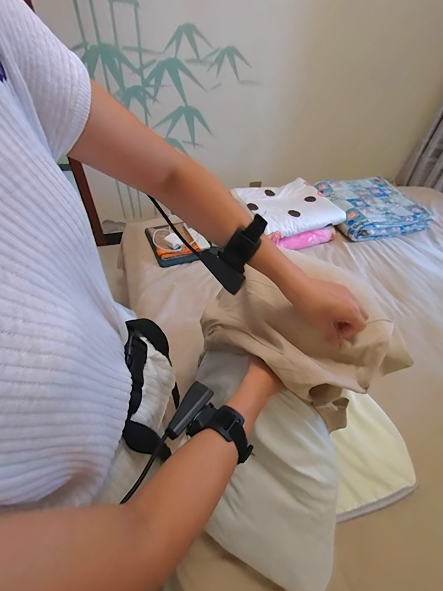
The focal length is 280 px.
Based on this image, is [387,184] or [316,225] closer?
[316,225]

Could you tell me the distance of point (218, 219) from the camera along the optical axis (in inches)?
14.21

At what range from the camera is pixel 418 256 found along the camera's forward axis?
1238 millimetres

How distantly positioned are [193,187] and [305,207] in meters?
1.02

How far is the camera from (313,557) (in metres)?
0.47

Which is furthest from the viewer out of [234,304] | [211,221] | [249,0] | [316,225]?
[249,0]

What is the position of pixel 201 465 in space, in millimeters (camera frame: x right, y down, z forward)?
(-21, 173, 289)

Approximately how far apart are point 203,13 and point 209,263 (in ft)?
5.25

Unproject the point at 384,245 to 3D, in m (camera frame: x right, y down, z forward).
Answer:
(0.739, -0.228, 1.288)

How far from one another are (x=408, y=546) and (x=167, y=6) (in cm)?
206.2

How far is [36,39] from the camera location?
0.20 m

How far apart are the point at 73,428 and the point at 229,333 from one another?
30.7 cm

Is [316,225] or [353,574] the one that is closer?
[353,574]

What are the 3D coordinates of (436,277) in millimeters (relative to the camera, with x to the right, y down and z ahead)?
(872, -74, 1149)

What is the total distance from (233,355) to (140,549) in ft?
1.09

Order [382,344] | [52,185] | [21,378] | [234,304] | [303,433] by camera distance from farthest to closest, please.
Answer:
[234,304] > [303,433] > [382,344] > [52,185] > [21,378]

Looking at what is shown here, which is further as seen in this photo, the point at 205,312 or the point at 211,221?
the point at 205,312

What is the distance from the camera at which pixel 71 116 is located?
0.23m

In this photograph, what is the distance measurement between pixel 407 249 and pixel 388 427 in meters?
0.89

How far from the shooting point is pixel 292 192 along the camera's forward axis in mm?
1308

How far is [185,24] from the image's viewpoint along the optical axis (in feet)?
4.42

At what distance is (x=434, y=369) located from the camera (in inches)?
34.09

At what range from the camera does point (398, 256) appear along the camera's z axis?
4.043 ft
